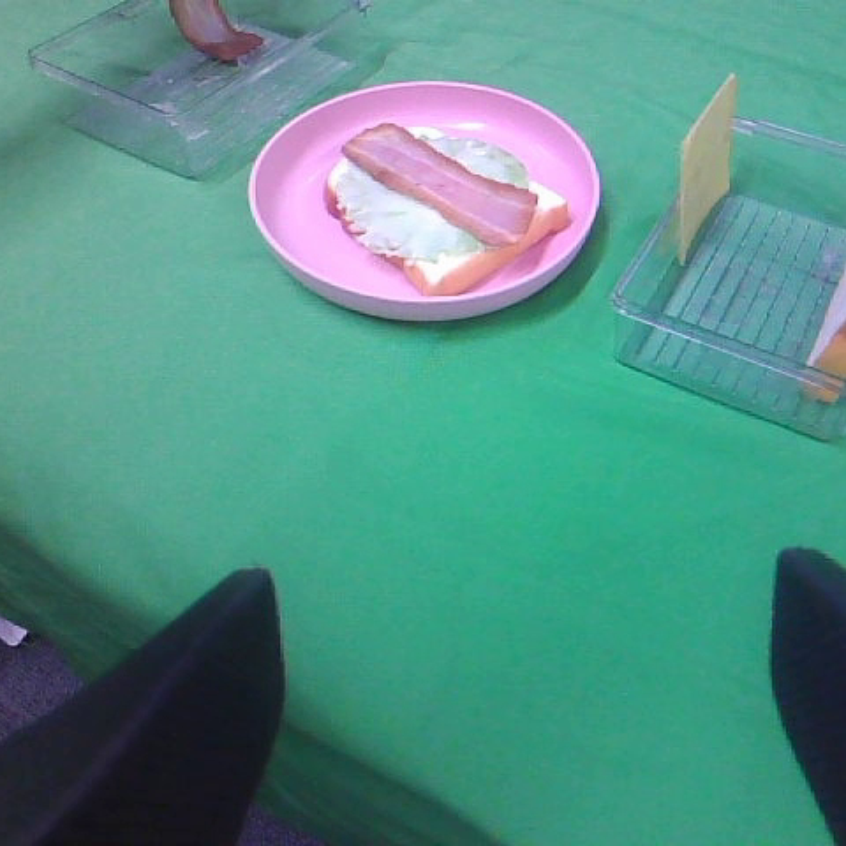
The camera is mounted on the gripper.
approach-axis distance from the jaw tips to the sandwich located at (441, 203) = 40.6cm
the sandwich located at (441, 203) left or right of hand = Left
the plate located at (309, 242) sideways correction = Left: 11.1cm
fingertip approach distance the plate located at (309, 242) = 41.2cm
